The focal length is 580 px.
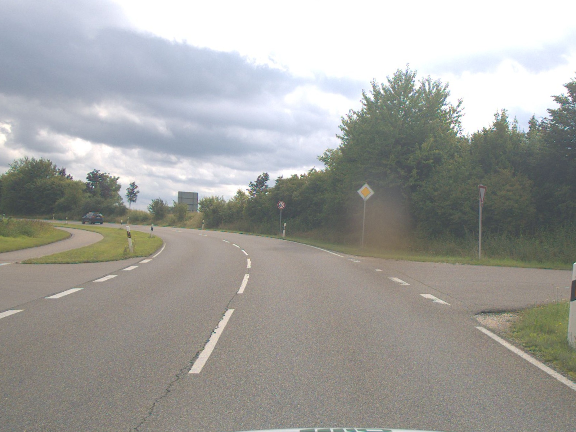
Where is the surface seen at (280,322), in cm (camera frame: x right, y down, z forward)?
(-11, 145, 830)

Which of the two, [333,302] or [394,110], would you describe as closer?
[333,302]

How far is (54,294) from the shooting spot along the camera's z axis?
1188 cm

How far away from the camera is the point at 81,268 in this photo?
58.2 feet

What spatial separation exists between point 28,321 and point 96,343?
2133 millimetres

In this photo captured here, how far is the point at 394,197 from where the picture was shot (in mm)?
34215

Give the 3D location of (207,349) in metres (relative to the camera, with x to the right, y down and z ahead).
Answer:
(-0.92, 1.46, 6.71)

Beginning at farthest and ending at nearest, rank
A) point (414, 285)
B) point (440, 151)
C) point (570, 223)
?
point (440, 151), point (570, 223), point (414, 285)

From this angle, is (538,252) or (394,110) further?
(394,110)

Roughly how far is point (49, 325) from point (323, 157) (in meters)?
38.0

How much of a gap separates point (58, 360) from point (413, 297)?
21.8 ft

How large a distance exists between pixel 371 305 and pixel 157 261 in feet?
40.6

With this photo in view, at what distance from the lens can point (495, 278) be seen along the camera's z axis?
14.7 m

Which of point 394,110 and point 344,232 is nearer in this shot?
point 394,110

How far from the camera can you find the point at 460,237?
89.5 feet

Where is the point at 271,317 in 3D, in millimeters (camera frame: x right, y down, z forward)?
(-242, 1453, 8735)

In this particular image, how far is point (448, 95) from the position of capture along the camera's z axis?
33.0 metres

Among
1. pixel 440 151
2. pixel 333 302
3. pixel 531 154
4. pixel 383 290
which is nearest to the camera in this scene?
pixel 333 302

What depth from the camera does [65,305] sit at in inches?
407

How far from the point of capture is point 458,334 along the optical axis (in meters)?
7.47

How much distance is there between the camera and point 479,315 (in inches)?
359

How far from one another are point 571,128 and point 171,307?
81.2 feet

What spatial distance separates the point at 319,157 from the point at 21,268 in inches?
1187
